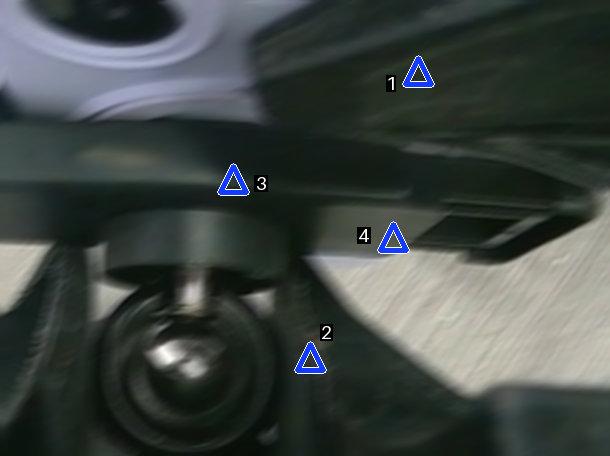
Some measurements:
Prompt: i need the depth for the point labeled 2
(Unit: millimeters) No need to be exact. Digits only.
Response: 104

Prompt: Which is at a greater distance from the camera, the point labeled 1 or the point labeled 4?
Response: point labeled 4

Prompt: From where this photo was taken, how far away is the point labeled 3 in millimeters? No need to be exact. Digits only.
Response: 104

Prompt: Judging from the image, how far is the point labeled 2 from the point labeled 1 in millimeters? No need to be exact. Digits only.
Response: 44

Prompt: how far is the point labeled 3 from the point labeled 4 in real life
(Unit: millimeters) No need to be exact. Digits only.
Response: 31

